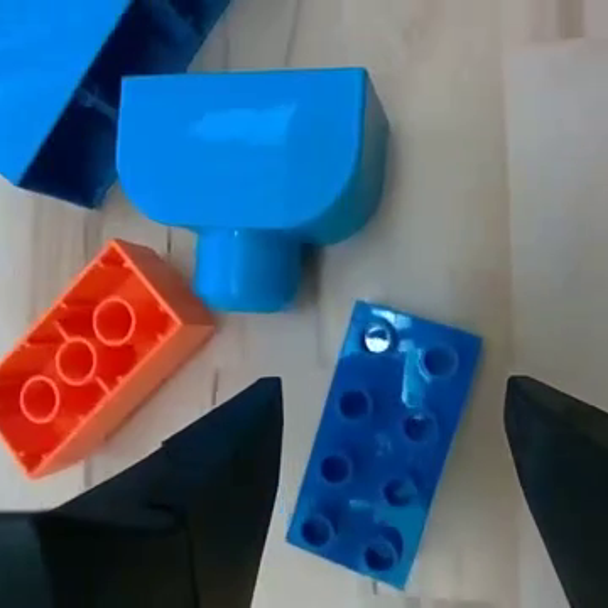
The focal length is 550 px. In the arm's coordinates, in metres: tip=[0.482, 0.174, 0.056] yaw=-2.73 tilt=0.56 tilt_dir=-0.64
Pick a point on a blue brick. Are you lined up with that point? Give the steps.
Blue brick: at (384, 443)
Going straight down, the gripper lands at: (413, 400)
Gap right in the image: about -0.007 m
Gap up in the image: about -0.010 m
Image right, in the arm's axes = (cos(yaw), sin(yaw)) = (cos(-2.73), sin(-2.73)) = (-0.916, -0.400)
Image up, in the arm's axes = (-sin(yaw), cos(yaw)) = (0.400, -0.916)
Move = gap right * image right + gap up * image up = -0.007 * (-0.916, -0.400) + (-0.010) * (0.400, -0.916) = (0.002, 0.012) m
New position = tip + move = (0.482, 0.174) + (0.002, 0.012) = (0.484, 0.186) m
Distance to move = sqrt(0.002^2 + 0.012^2) = 0.012 m
Lined up (within 0.02 m)? 0.012 < 0.02, so yes
